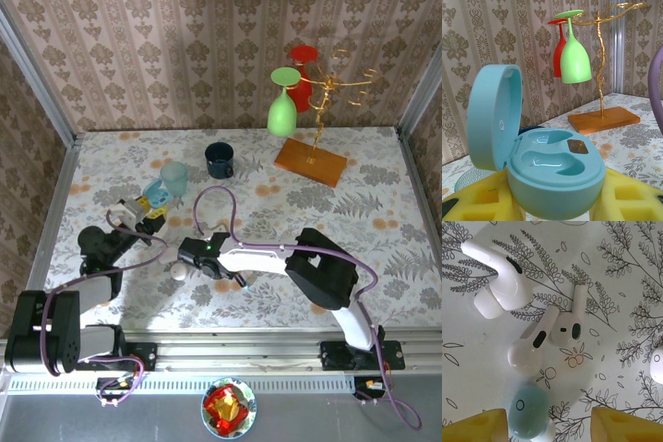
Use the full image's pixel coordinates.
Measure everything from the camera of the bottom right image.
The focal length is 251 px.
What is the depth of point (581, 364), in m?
0.124
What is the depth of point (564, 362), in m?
0.119
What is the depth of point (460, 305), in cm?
9.7
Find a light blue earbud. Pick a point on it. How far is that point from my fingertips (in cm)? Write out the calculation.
Where the fingertips would meet: pixel (550, 421), depth ≈ 9.3 cm
Light blue earbud: pixel (528, 412), depth ≈ 10.1 cm
Ahead = object depth - fingertip depth = 10.1 - 9.3 = 0.8 cm
Right of the fingertips ≈ -0.9 cm
Down from the fingertips ≈ 0.0 cm
Straight-line distance = sqrt(ahead^2 + right^2 + down^2) = sqrt(0.8^2 + (-0.9)^2 + 0.0^2) = 1.2 cm
